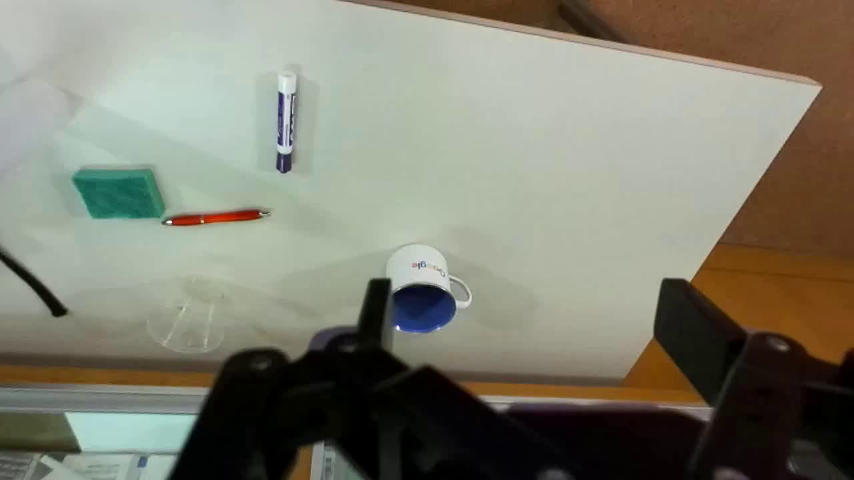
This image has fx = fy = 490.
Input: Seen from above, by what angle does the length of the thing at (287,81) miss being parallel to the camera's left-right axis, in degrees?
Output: ~77 degrees.
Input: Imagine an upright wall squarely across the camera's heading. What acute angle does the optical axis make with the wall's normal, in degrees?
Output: ~51 degrees.
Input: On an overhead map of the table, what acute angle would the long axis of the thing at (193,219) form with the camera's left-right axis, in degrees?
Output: ~2 degrees.
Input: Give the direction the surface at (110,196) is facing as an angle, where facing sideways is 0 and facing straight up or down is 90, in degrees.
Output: ~89 degrees.
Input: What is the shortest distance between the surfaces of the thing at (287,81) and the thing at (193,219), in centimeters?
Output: ~7.2 cm.
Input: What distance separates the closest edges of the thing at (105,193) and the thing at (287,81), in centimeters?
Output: ~14.3 cm.
